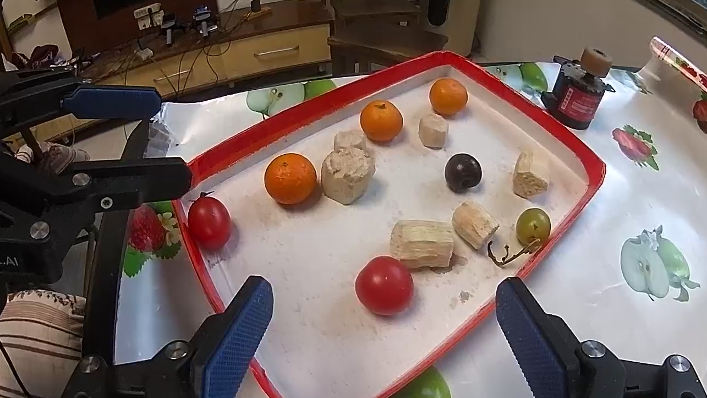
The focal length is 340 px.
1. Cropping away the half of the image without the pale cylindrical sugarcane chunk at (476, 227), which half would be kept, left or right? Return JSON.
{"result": "right"}
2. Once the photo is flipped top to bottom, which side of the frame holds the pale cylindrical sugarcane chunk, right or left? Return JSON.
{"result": "right"}
